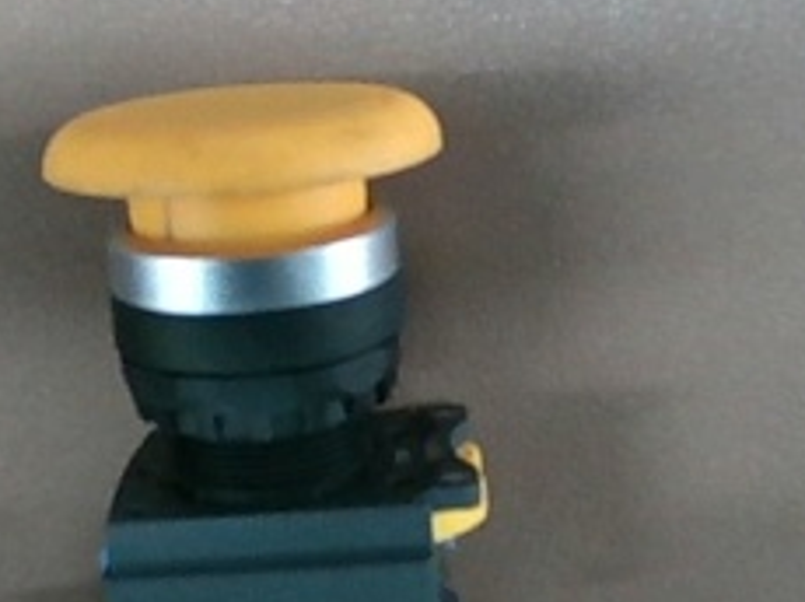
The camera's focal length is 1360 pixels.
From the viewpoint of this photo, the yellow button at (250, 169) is 13.5 cm away.
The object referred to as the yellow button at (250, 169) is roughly 3.6 cm long.
